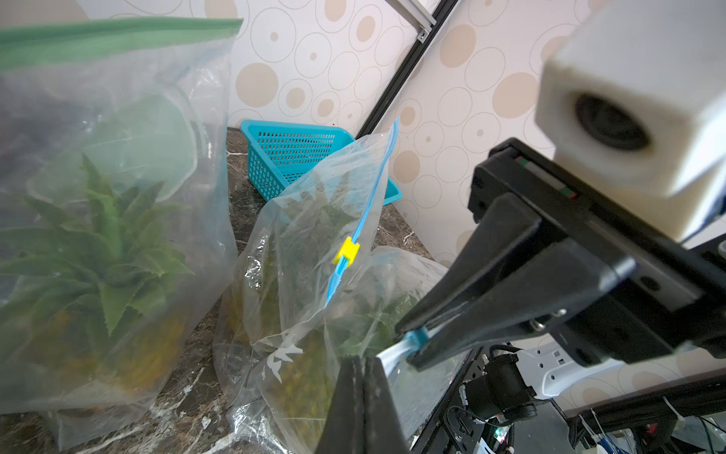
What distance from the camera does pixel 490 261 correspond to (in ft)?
0.361

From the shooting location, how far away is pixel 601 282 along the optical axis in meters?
0.089

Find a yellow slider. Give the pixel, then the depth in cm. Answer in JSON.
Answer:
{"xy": [346, 250], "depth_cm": 13.4}

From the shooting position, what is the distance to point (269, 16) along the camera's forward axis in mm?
530

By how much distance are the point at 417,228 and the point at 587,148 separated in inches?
33.04

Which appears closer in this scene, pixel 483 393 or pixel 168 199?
pixel 168 199

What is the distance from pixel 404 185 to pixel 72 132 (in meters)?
0.850

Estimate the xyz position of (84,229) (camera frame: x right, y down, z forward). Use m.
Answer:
(-0.150, 0.001, 0.138)

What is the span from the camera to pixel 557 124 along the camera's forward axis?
6.7 cm

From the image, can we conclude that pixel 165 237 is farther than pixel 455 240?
No

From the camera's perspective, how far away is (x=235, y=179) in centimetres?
52.6

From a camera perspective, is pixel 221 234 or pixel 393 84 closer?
pixel 221 234

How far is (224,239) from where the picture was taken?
0.789 ft

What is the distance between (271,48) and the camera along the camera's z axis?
57.9 centimetres

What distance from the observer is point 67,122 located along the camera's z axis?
10.8cm

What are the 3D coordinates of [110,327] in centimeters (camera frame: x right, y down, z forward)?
(-13.9, 5.2, 14.1)

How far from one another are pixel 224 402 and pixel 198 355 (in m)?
0.061

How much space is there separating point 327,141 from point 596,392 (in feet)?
3.000
